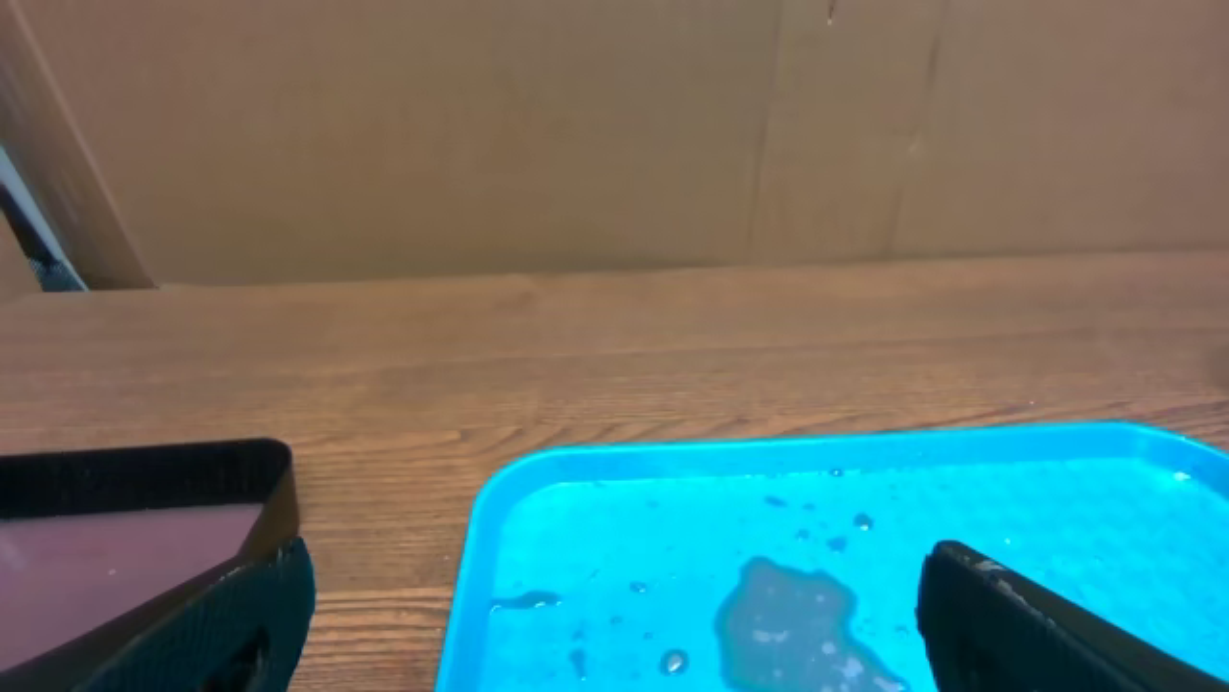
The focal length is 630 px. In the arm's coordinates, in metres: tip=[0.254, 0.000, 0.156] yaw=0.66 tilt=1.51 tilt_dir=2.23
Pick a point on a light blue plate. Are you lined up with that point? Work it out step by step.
Light blue plate: pixel (621, 529)
Spot straight below the gripper: below the picture
Offset right in the picture ≈ 0.001 m
Offset up in the picture ≈ 0.165 m
Picture right, in the arm's axes = (cos(yaw), sin(yaw)) = (cos(0.66), sin(0.66)) = (0.790, 0.613)
Picture up, in the arm's axes = (-sin(yaw), cos(yaw)) = (-0.613, 0.790)
Move = offset right · picture right + offset up · picture up = 0.001 · (0.790, 0.613) + 0.165 · (-0.613, 0.790) = (-0.100, 0.131) m
Target = tip + move = (0.254, 0.000) + (-0.100, 0.131) = (0.154, 0.131) m
Distance to move = √((-0.100)² + 0.131²) = 0.165 m
Lined up (within 0.02 m)? 0.165 ≥ 0.02, so no
